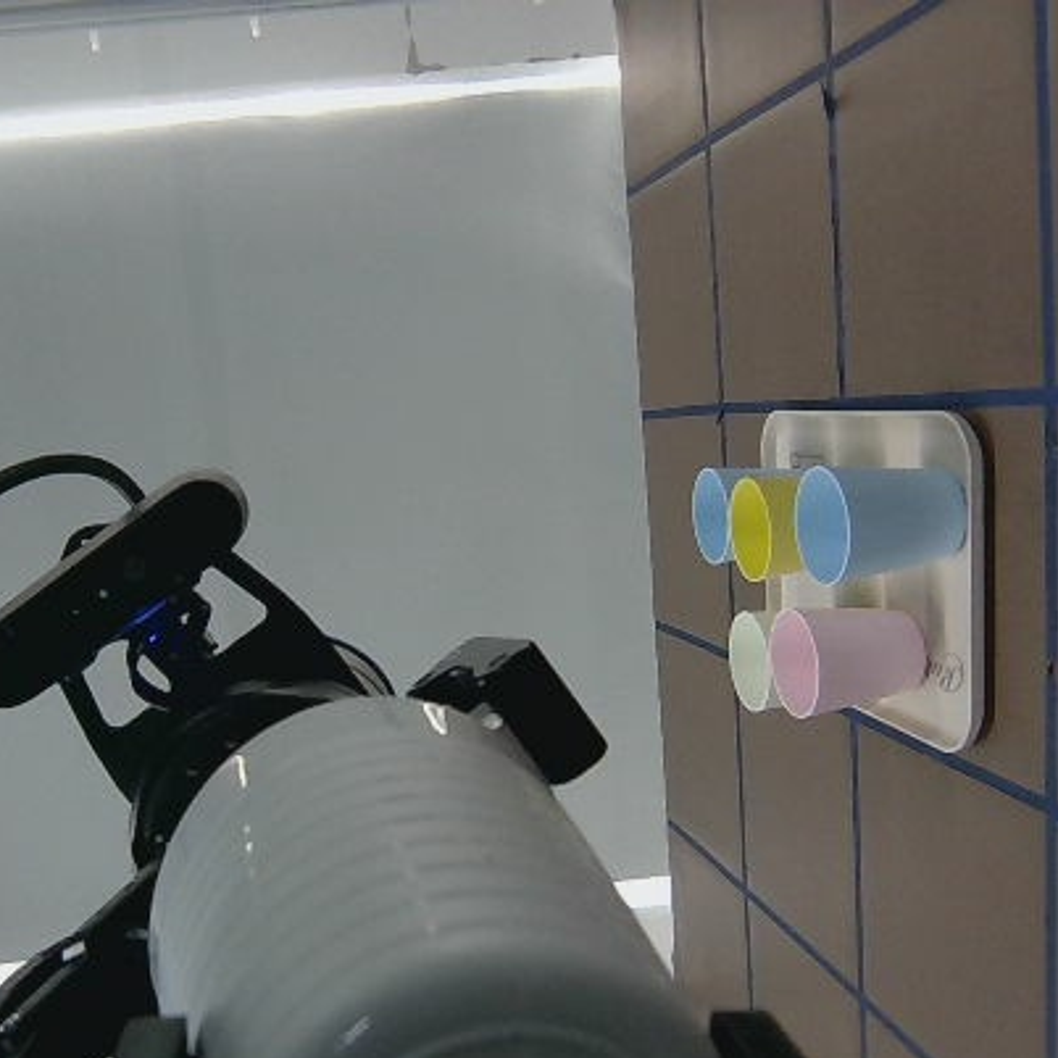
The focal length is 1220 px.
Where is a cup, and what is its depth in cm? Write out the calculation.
Location: (838, 659)
Edges: (847, 609), (847, 706)
Apparent size = 706 - 609 = 97 px
Physical size ~ 6.6 cm
Depth = focal length * physical size / apparent size = 1220 * 6.6 / 97 = 83.0 cm
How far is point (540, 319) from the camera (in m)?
2.298
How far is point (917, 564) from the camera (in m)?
0.775
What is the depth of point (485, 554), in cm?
238.2
